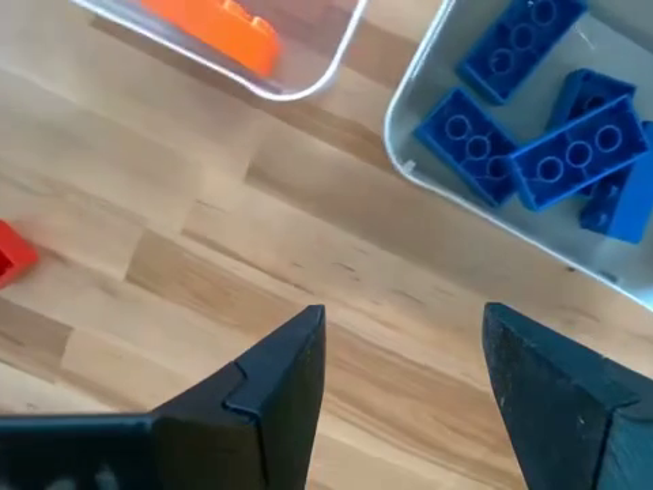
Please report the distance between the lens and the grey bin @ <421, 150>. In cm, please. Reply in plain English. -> The camera is separated from the grey bin @ <421, 150> by 25.8 centimeters.
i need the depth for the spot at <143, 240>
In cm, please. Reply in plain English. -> The spot at <143, 240> appears at a camera distance of 28.9 centimeters.
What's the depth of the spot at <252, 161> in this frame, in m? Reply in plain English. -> Relative to the camera, the spot at <252, 161> sits at a depth of 0.275 meters.
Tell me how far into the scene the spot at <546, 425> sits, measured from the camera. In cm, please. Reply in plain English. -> Along the camera's viewing axis, the spot at <546, 425> is 7.2 centimeters out.
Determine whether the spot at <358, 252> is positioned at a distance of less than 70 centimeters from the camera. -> Yes.
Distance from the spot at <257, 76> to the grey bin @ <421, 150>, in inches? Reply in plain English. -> In the real scene, the grey bin @ <421, 150> and the spot at <257, 76> are separated by 4.2 inches, point to point.
